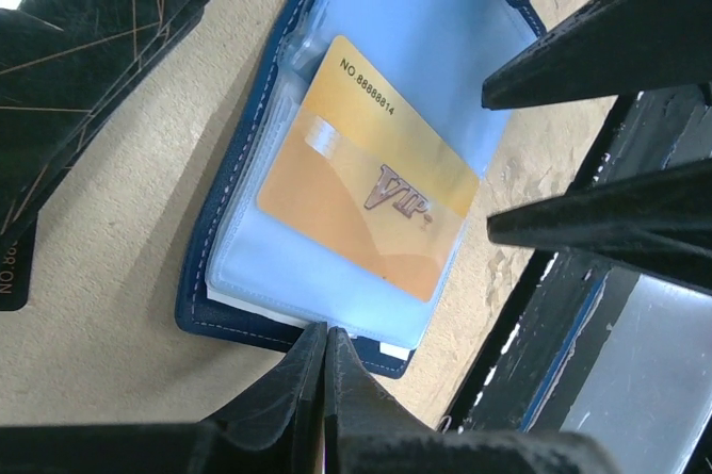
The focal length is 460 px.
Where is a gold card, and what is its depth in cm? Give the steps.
Pixel: (371, 186)
Edge pixels: (335, 253), (414, 111)
Apparent span = sqrt((414 - 335)^2 + (253 - 111)^2) = 162 px
Actual span: about 5.4 cm
Distance = focal length * actual span / apparent span = 460 * 5.4 / 162 = 15.3 cm
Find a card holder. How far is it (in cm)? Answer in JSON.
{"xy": [207, 316], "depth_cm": 13.4}
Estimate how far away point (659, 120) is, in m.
0.278
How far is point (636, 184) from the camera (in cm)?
10.3
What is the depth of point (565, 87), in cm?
13.7
